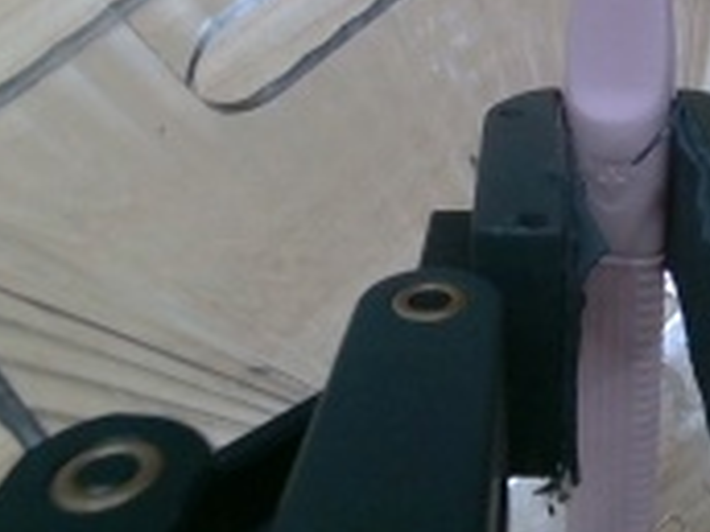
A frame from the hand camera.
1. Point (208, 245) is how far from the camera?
8.4 inches.
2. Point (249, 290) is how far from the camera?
8.1 inches.
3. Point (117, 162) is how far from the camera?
8.9 inches.
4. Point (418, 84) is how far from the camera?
8.3 inches.
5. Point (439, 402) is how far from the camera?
2.6 inches.
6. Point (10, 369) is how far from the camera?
8.5 inches.
